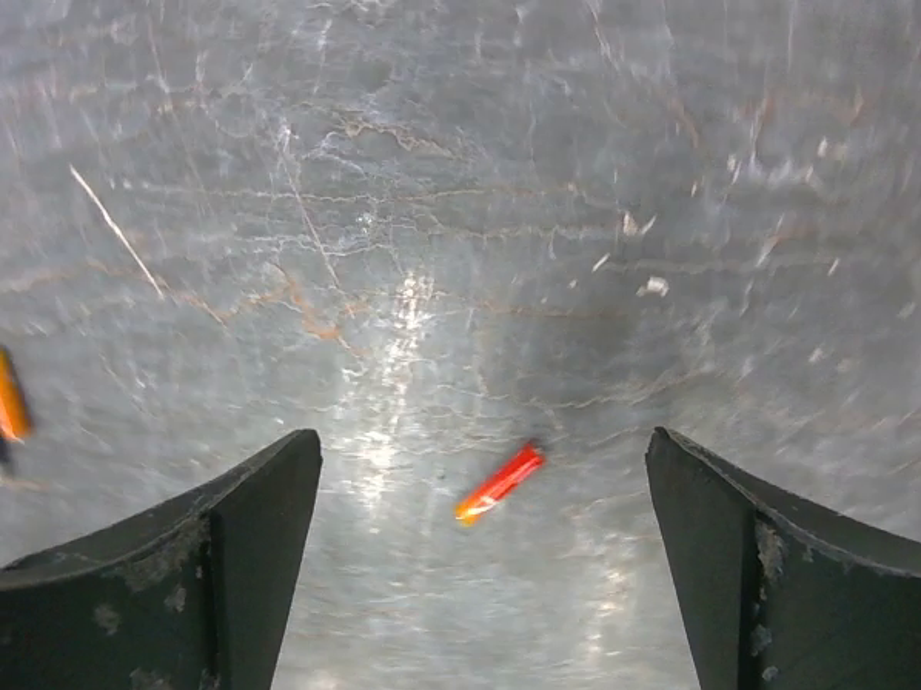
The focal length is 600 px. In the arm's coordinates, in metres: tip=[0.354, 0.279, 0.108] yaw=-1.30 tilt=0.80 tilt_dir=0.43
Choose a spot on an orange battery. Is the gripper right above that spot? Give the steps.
Orange battery: at (529, 458)
Spot straight below the gripper: (521, 394)
Gap right in the picture ~ 0.003 m
Gap up in the picture ~ -0.025 m
Picture right, in the arm's axes = (cos(yaw), sin(yaw)) = (cos(-1.30), sin(-1.30)) = (0.267, -0.964)
Picture up, in the arm's axes = (-sin(yaw), cos(yaw)) = (0.964, 0.267)
Move = gap right * picture right + gap up * picture up = 0.003 * (0.267, -0.964) + (-0.025) * (0.964, 0.267) = (-0.023, -0.010) m
New position = tip + move = (0.354, 0.279) + (-0.023, -0.010) = (0.331, 0.269) m
Distance to move = sqrt((-0.023)**2 + (-0.010)**2) = 0.025 m
Lined up (within 0.02 m)? 0.025 >= 0.02, so no
